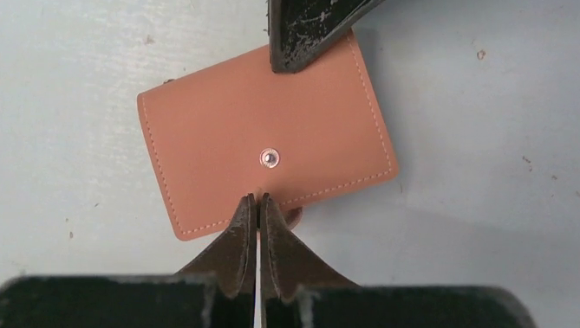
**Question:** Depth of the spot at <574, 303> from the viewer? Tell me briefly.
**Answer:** Roughly 20.4 cm.

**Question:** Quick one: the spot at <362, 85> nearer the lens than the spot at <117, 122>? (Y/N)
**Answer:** Y

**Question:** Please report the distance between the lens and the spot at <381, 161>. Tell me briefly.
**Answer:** Estimated at 16.4 cm.

